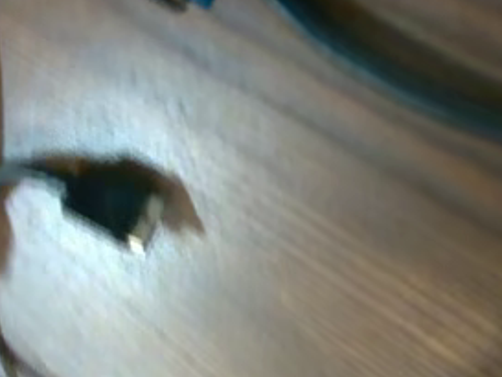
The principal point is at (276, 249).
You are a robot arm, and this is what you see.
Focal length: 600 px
- The camera defines the axes x right, y down, z forward. What's the position of the smaller plug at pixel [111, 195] relative to it in mm?
= [-40, -13, 144]
